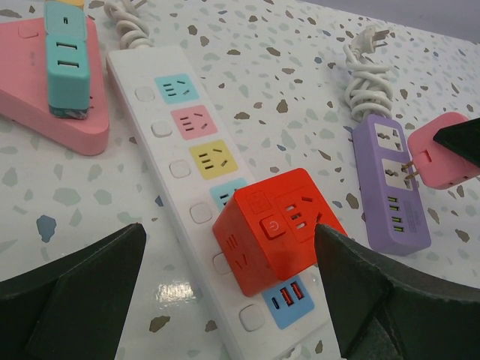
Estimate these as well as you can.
A pointer held at the purple power strip seen at (x=397, y=229) should indicate the long white power strip seen at (x=193, y=159). Which way in the image does it aim horizontally, right or left?
1) left 2) right

1)

Would it be wrong to deny that the purple power strip seen at (x=397, y=229) is to the left of the teal adapter seen at (x=65, y=22), from the camera's perspective?
1) yes 2) no

2)

In the image, which direction should the plug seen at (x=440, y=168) be nudged to increase its distance from the teal adapter seen at (x=65, y=22), left or right?
1) right 2) left

1)

From the camera's view, which of left or right makes the statement 'the red cube adapter seen at (x=264, y=228) lies to the ___ of the plug' untrue?
1) left 2) right

2)

